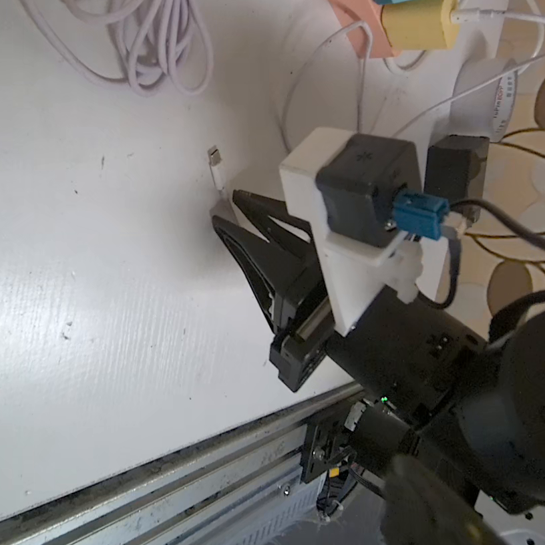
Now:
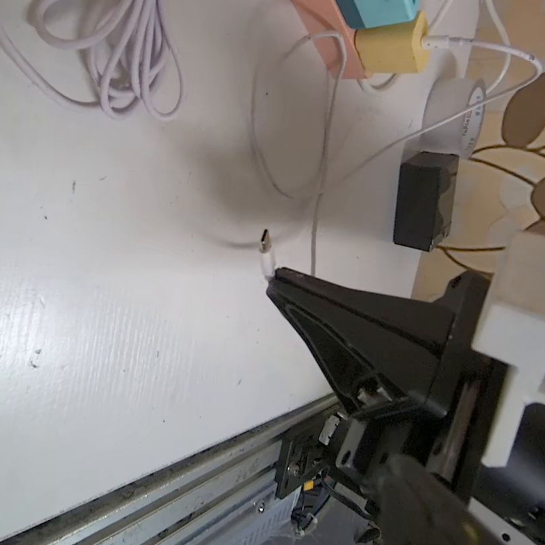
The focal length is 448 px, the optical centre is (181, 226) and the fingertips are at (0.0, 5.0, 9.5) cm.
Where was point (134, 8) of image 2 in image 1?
out of view
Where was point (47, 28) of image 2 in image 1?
[77, 4]
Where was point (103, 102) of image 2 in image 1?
[131, 78]
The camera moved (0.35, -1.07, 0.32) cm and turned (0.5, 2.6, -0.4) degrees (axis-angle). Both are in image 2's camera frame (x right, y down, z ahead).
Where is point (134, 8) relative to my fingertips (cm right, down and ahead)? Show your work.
In image 1: out of view, so can't triangulate
Estimated depth: about 20.8 cm
Right of the camera: about -2.2 cm
Down from the camera: about -9.5 cm
Offset = (right, down, depth) - fingertips = (-2.2, -9.5, 20.8) - (0.0, 5.0, 9.5) = (-2.2, -14.5, 11.3) cm
Between the fingers? no
